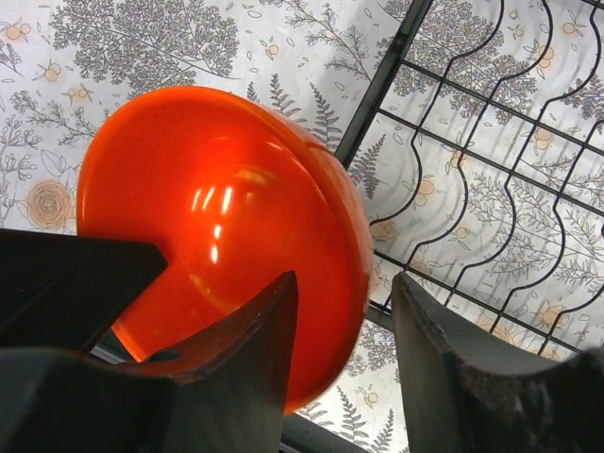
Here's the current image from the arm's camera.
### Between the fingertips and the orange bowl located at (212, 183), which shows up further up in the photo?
the orange bowl located at (212, 183)

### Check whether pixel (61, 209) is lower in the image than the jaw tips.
no

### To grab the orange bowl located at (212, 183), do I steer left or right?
left

